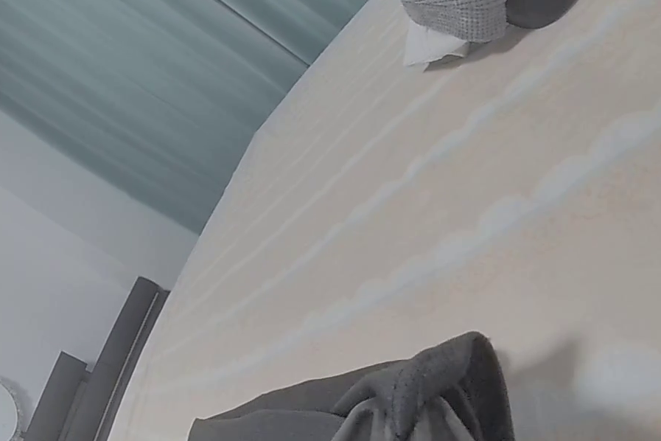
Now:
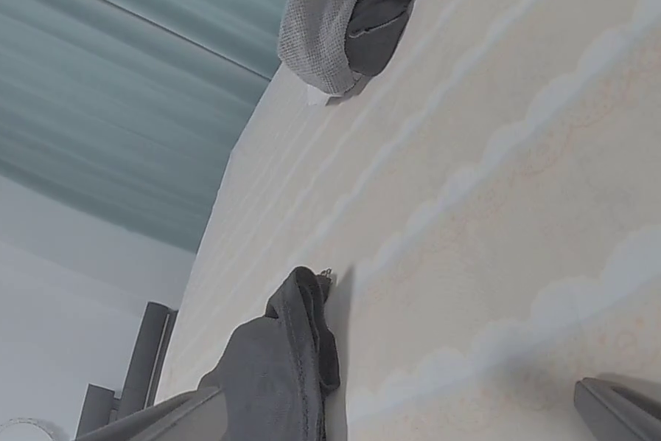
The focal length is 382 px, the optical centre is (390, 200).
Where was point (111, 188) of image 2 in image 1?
[122, 151]
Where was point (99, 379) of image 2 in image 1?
[73, 348]
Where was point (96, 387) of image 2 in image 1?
[68, 356]
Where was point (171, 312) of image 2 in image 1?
[161, 292]
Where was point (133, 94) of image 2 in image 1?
[163, 56]
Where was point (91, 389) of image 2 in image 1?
[63, 357]
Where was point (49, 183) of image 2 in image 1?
[60, 135]
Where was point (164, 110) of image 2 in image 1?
[192, 78]
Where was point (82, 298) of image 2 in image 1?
[71, 260]
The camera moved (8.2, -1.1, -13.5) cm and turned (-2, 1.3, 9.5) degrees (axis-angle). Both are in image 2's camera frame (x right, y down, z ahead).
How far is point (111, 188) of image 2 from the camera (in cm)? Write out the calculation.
In image 1: (122, 151)
Lens distortion: too large to triangulate
Depth ≈ 211.1 cm
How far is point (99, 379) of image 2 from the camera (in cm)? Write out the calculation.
In image 1: (73, 348)
Lens distortion: too large to triangulate
Depth ≈ 188.1 cm
